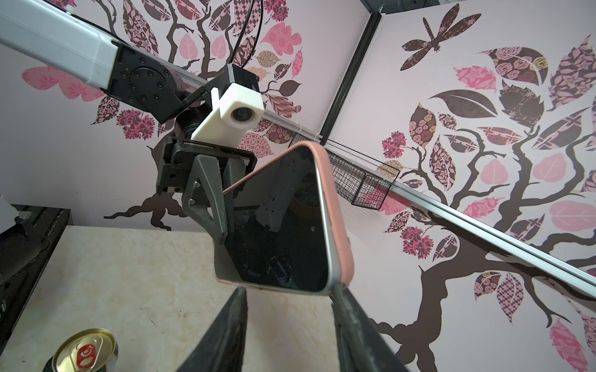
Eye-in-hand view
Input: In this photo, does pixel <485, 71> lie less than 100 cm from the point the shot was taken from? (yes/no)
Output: yes
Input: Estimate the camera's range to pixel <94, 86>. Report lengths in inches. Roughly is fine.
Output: 9 in
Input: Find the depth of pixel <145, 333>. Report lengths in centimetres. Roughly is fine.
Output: 39 cm
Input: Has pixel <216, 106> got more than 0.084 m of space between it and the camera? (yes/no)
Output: yes
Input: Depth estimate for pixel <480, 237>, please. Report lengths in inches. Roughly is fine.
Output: 19 in
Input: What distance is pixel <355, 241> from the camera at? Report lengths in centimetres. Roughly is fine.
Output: 73 cm
